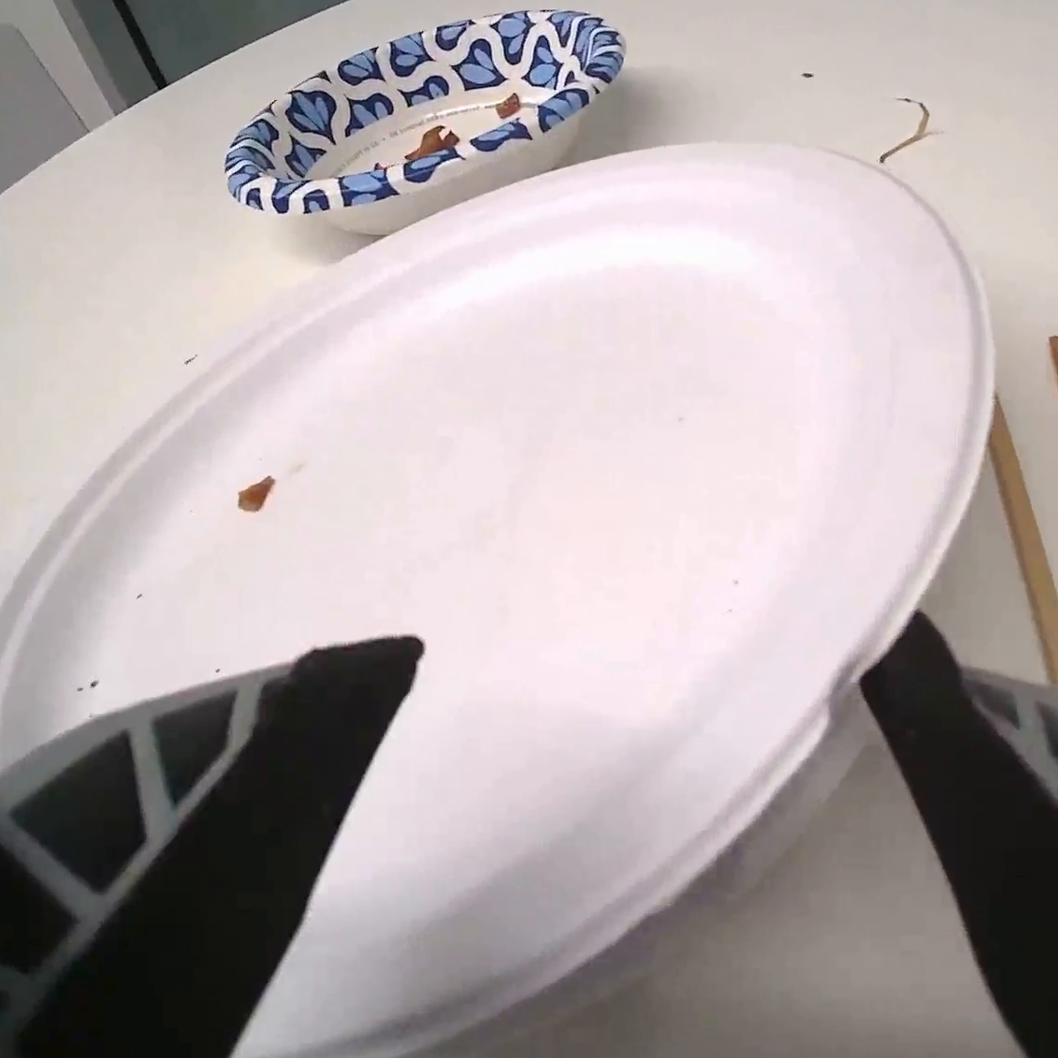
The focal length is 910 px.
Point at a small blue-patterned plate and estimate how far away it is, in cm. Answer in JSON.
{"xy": [455, 110], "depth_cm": 46.2}
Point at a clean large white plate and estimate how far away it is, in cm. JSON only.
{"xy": [629, 432], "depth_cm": 21.2}
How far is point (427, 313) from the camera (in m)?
0.288
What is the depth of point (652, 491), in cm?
19.6
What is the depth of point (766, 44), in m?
0.453
